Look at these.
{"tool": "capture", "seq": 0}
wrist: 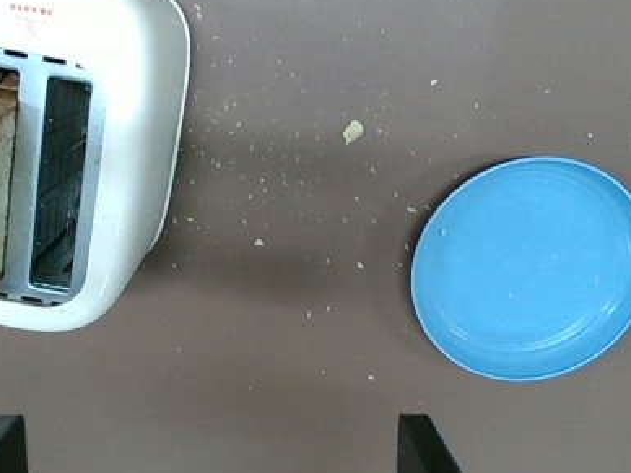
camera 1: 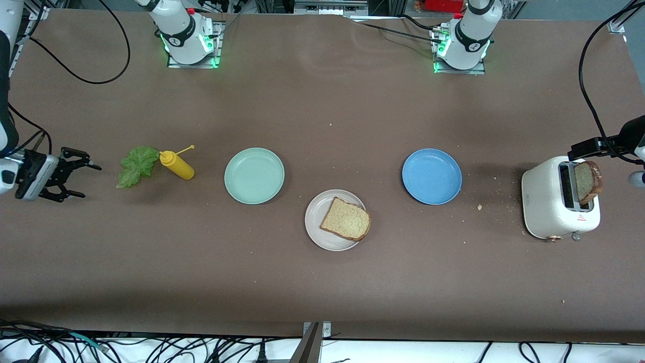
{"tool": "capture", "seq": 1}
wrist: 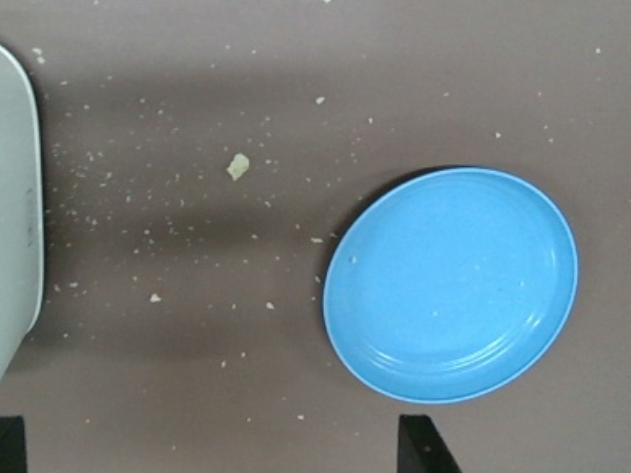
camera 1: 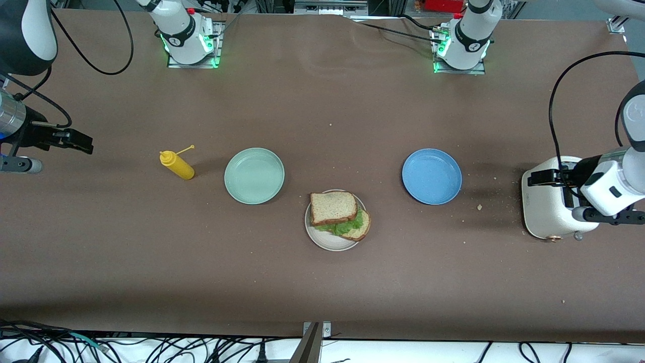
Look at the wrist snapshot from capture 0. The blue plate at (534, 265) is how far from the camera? ~56 cm
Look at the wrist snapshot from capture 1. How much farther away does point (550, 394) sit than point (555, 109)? ~10 cm
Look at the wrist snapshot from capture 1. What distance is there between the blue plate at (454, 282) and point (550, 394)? ~15 cm
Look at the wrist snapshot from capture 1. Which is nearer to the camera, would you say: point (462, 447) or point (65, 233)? point (65, 233)
